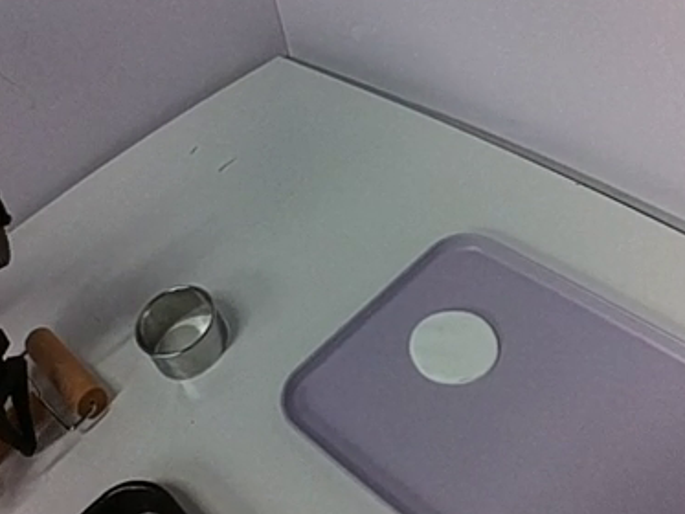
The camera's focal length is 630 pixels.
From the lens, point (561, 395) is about forty-one centimetres away.
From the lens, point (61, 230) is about sixty-seven centimetres away.
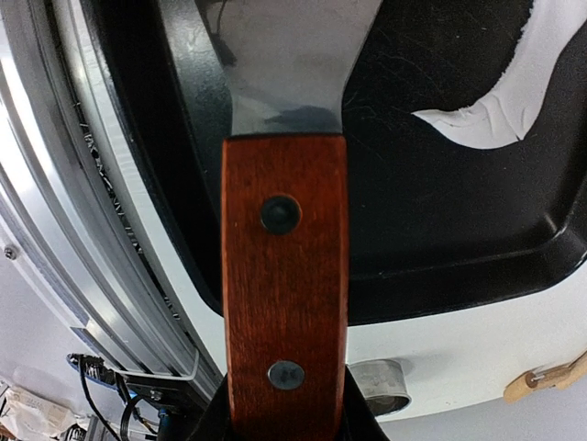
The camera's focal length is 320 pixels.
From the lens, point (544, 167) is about thirteen centimetres away.
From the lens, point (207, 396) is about twenty-nine centimetres away.
